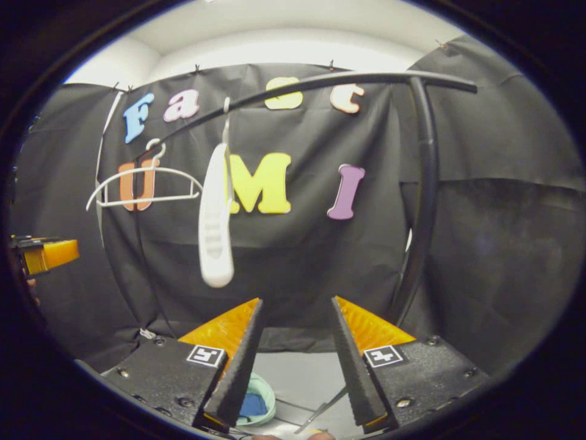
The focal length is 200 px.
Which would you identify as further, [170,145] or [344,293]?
[344,293]

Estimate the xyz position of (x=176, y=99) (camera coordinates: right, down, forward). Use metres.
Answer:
(-0.594, -0.698, 0.666)

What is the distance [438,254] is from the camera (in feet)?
1.794

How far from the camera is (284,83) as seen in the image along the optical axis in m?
0.748

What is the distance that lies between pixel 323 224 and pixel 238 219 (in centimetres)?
36.5

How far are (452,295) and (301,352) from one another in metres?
0.959

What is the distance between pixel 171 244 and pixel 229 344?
0.848m

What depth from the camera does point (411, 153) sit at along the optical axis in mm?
713

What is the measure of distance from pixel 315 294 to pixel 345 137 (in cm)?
86.9

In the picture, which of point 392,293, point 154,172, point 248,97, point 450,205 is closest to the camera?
point 248,97

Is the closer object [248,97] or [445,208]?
[248,97]

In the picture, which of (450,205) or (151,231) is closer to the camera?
(450,205)

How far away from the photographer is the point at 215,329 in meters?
0.092

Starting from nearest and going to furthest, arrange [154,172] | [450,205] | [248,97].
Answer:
1. [248,97]
2. [450,205]
3. [154,172]

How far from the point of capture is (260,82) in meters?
0.738

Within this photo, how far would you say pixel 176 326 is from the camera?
0.791 m

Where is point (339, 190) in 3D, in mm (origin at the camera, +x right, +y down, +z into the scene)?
(199, -143, 819)

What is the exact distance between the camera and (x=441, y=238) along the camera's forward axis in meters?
0.544

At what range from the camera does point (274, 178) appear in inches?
31.31

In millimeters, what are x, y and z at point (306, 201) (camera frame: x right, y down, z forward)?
(55, -89, 816)

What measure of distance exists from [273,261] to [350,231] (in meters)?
0.378

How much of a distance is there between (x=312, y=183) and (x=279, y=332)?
2.967ft

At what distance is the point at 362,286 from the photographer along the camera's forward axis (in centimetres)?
87.2
